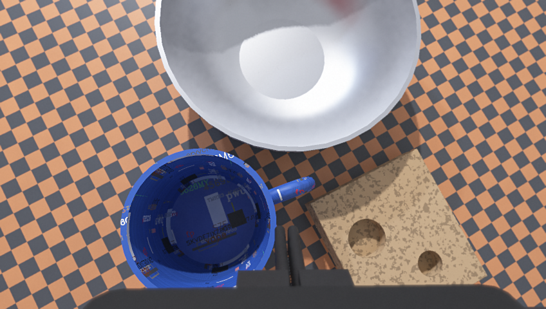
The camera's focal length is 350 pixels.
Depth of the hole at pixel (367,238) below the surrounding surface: 13 millimeters
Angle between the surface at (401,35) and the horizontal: 70°
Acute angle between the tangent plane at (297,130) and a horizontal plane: 46°
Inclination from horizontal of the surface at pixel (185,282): 87°
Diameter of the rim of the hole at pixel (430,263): 19 millimeters
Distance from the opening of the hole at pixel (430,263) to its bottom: 14 millimeters
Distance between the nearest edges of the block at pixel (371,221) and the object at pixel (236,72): 36 millimeters
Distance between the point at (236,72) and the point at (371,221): 163 millimeters
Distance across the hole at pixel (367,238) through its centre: 29 millimeters
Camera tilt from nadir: 10°
